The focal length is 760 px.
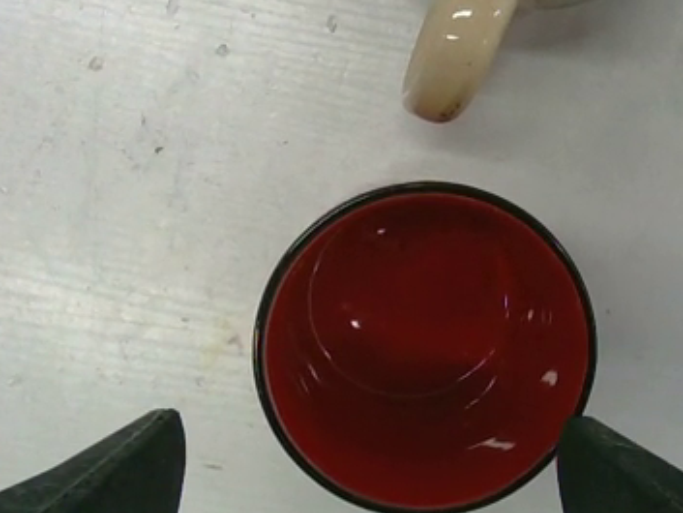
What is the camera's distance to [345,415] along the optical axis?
24.4 cm

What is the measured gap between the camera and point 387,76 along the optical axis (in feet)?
0.871

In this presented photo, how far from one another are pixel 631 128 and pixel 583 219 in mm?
35

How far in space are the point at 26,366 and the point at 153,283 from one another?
58mm

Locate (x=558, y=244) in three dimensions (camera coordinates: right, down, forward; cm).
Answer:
(5.3, -0.3, 18.5)

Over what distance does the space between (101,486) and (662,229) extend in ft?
0.746

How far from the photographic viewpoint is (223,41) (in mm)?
265

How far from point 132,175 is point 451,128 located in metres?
0.112

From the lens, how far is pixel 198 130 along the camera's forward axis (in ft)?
0.886

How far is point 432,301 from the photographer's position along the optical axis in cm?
26.8

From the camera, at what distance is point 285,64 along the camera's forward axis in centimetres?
26.6

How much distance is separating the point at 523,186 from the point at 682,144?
5.8 cm

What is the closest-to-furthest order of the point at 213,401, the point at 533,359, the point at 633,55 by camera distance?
the point at 533,359, the point at 633,55, the point at 213,401

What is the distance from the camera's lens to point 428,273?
26.6cm

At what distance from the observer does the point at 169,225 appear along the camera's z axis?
0.902 ft

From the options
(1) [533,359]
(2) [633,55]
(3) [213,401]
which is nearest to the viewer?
(1) [533,359]

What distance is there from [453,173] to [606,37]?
6.8cm

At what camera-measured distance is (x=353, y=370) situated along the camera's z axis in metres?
0.275

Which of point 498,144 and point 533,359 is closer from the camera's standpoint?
point 533,359

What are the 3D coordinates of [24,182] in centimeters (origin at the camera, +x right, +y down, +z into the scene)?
(-11.0, -2.5, 27.4)

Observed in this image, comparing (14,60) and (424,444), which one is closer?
(424,444)

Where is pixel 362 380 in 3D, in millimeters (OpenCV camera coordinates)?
(8, 45, 275)

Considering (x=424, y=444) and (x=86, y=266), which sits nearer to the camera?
(x=424, y=444)
